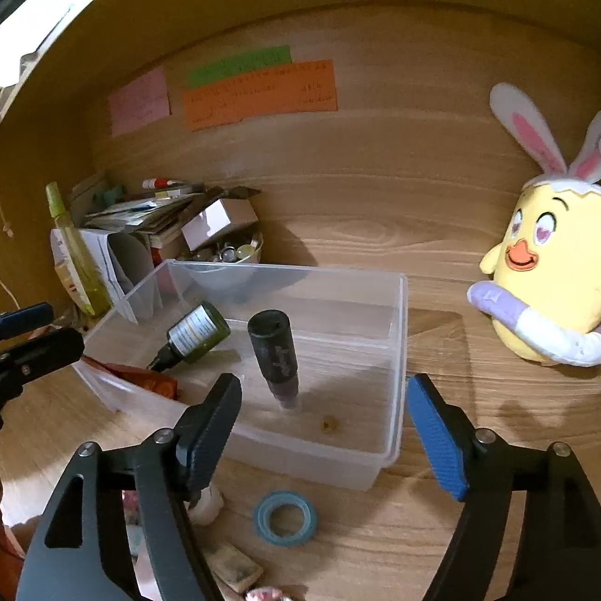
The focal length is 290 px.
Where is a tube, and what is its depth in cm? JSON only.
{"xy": [274, 358], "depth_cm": 17.0}
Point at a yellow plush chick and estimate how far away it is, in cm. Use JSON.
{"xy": [563, 273], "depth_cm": 15.9}
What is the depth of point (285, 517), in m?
0.152
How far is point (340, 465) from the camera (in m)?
0.135
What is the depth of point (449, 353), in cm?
25.5
